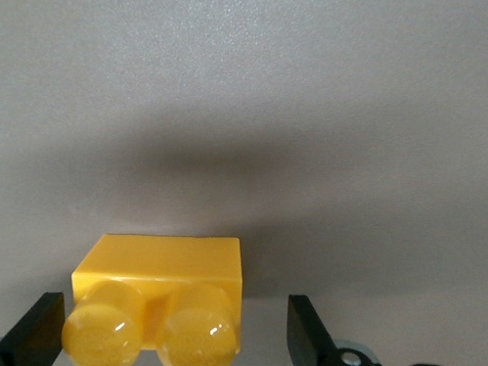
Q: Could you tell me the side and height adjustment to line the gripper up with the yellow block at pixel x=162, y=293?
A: Left by 0 centimetres, up by 2 centimetres.
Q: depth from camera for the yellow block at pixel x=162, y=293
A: 13 centimetres.
